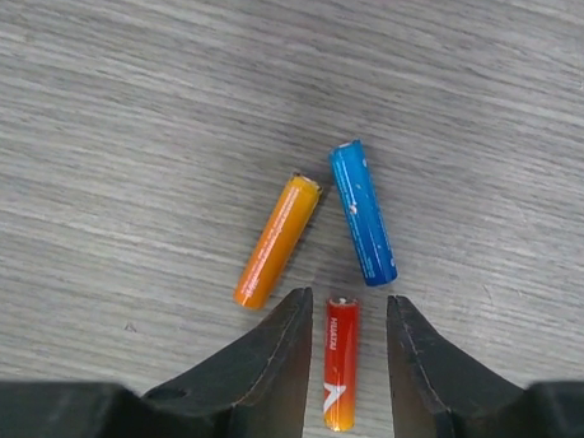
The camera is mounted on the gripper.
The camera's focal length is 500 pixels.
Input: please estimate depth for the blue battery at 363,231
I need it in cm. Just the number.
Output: 14.5
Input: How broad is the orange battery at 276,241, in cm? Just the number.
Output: 1.0
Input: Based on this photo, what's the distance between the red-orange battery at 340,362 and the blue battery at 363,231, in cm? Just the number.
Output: 4.2
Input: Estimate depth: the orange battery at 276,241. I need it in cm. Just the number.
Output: 14.4
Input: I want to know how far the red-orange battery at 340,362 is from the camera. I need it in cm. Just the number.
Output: 15.4
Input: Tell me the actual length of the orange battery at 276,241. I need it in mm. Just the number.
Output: 42
